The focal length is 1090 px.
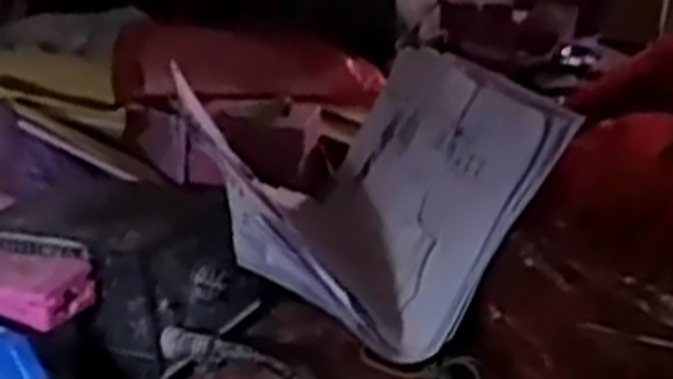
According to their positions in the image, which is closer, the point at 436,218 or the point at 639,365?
the point at 639,365

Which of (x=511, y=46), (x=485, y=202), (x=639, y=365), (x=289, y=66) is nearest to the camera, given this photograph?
(x=639, y=365)

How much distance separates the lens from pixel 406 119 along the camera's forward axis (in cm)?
72.3

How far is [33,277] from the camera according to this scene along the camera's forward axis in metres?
0.58

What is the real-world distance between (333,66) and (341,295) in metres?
0.43

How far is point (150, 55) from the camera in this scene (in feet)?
2.88

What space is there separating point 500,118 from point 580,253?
0.10 m

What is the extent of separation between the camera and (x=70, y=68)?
3.345ft

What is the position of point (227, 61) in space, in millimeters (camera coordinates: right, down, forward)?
(-103, -121, 1040)

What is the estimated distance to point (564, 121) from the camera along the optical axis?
0.61 m

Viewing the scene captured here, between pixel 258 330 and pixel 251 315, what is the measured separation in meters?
0.01

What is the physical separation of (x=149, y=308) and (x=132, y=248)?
0.112 ft

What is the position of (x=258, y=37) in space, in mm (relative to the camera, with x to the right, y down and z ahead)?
(-75, -146, 1062)

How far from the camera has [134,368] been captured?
23.94 inches

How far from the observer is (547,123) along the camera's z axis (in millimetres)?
617

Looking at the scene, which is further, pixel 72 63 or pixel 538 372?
pixel 72 63

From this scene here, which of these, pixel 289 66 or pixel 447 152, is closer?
pixel 447 152

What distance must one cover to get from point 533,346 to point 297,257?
0.14 meters

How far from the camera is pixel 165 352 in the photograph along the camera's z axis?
60.7 cm

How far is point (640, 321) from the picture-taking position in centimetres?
57.7

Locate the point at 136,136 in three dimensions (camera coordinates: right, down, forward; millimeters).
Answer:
(-169, -45, 917)

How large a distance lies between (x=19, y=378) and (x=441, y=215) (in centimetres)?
27.8

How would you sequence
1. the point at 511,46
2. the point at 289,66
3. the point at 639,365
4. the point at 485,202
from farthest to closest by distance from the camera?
1. the point at 511,46
2. the point at 289,66
3. the point at 485,202
4. the point at 639,365
